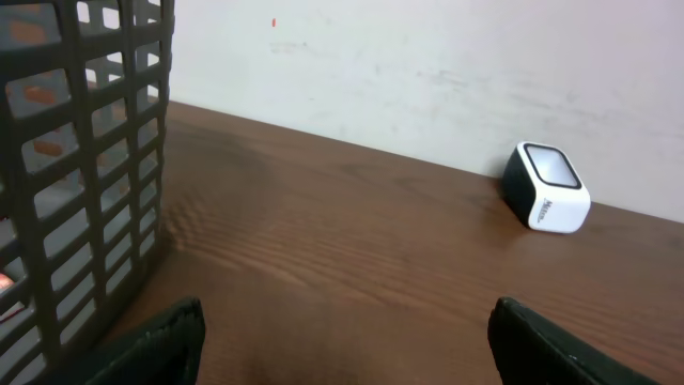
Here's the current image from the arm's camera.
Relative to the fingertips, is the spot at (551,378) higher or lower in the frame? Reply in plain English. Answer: In the frame, the spot at (551,378) appears lower than the fingertips.
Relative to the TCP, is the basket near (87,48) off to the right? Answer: no
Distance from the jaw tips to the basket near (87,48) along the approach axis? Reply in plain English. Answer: The remaining forward travel before the fingers are even with the basket near (87,48) is 8.3 centimeters.
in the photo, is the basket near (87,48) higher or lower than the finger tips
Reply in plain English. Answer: In the photo, the basket near (87,48) appears higher than the finger tips.
